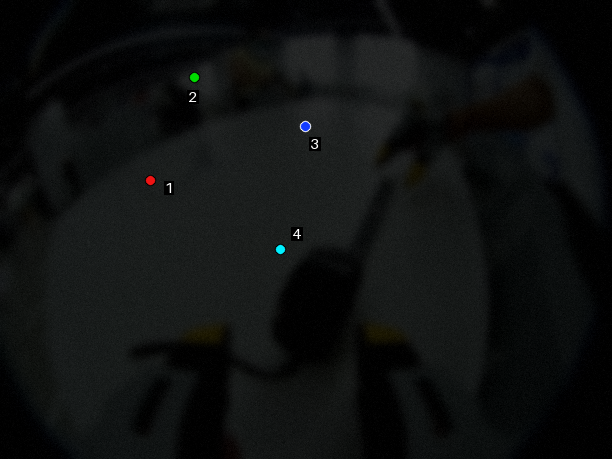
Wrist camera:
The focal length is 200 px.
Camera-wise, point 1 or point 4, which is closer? point 4
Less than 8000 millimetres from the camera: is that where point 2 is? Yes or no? yes
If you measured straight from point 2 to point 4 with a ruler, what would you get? 7048 millimetres
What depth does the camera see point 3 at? 711 millimetres
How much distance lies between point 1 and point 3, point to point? 579 millimetres
